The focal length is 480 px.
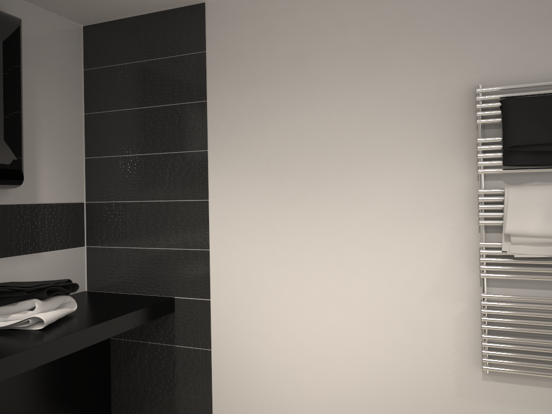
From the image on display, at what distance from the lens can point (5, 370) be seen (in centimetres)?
176

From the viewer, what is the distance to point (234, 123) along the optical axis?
2.63m

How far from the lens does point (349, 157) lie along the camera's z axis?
2390mm

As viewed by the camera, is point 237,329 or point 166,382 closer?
point 237,329

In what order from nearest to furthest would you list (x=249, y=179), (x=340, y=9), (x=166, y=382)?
(x=340, y=9)
(x=249, y=179)
(x=166, y=382)

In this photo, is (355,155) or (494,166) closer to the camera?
(494,166)

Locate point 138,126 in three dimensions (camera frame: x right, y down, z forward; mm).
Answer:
(-827, -387, 2870)

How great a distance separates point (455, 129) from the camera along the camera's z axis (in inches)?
86.7

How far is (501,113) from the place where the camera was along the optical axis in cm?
209

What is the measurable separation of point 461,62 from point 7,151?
7.06 feet

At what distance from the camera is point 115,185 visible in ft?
9.62

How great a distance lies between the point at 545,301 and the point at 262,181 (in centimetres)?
144

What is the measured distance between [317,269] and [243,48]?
4.11ft

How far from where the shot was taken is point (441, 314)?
2.22m

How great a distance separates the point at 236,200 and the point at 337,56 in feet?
3.04

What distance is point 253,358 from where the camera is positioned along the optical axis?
258 centimetres

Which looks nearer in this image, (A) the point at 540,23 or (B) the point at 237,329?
(A) the point at 540,23

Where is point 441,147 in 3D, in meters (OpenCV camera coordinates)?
(0.77, -0.20, 2.23)

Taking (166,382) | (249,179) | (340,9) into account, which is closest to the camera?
(340,9)

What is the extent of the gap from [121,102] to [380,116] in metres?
1.58

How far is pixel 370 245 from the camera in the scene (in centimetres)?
235

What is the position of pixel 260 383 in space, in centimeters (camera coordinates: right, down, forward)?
(-9, 103, 257)

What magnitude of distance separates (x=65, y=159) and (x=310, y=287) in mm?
1659
